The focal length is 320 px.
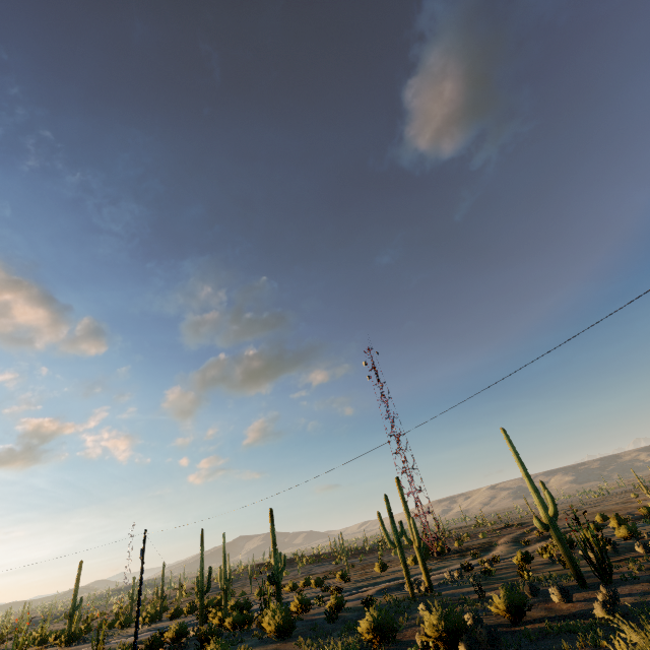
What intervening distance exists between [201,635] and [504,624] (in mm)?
23595

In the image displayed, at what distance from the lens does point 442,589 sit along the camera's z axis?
30.4 meters

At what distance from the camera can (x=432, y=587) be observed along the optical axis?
30.1 meters

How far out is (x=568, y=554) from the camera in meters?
21.9

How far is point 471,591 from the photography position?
26938 millimetres

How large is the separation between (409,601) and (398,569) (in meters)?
44.8

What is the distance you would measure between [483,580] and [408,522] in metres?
8.01

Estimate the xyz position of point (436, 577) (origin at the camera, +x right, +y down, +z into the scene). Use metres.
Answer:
(13.11, 29.75, 38.31)

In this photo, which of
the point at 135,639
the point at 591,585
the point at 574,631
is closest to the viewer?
the point at 574,631

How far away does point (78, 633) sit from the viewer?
50062mm

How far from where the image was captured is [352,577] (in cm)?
6706

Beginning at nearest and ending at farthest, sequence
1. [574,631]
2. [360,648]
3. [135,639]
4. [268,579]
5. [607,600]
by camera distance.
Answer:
1. [574,631]
2. [607,600]
3. [360,648]
4. [135,639]
5. [268,579]

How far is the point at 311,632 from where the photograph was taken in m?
24.2

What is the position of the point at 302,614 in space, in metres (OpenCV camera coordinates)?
(-2.18, 27.66, 31.00)

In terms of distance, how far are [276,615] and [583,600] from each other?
2034 centimetres

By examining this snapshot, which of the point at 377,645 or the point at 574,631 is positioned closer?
the point at 574,631

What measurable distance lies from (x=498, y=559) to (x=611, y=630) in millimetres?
34385

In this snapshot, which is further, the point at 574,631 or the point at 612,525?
the point at 612,525

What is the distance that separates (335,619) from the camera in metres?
26.0

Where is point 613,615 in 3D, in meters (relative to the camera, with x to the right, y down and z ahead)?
(13.24, 13.33, 14.89)

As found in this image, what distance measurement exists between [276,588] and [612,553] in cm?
3257

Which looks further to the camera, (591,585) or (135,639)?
(135,639)

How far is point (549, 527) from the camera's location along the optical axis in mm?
22812
